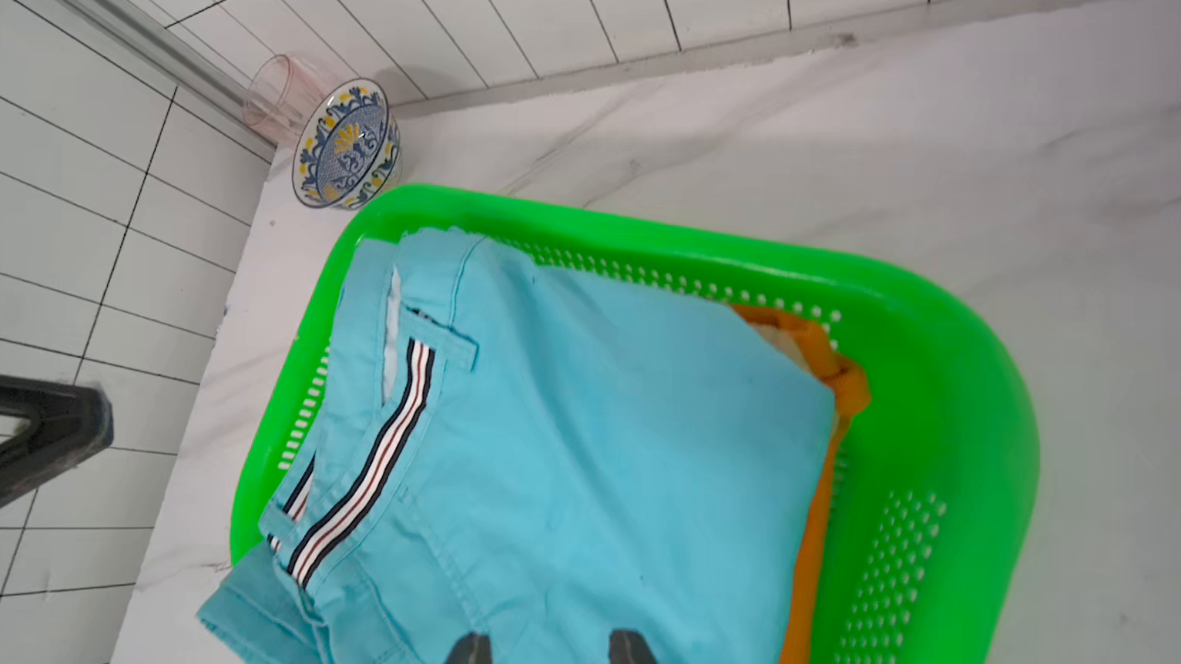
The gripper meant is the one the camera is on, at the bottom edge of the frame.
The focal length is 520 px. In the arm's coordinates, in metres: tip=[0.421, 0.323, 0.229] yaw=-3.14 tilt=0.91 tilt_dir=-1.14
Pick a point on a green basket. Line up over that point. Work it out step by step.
Green basket: pixel (935, 466)
Spot straight below the gripper: (702, 614)
Error right in the picture: about 0.081 m
Error up in the picture: about 0.048 m
Picture right, in the arm's axes = (cos(yaw), sin(yaw)) = (cos(-3.14), sin(-3.14)) = (-1.000, -0.002)
Picture up, in the arm's axes = (-sin(yaw), cos(yaw)) = (0.002, -1.000)
Move = error right * picture right + error up * picture up = 0.081 * (-1.000, -0.002) + 0.048 * (0.002, -1.000) = (-0.081, -0.048) m
Target = tip + move = (0.421, 0.323) + (-0.081, -0.048) = (0.340, 0.275) m
Distance to move = sqrt((-0.081)^2 + (-0.048)^2) = 0.094 m
Lined up to begin with (within 0.02 m)? 0.094 >= 0.02, so no
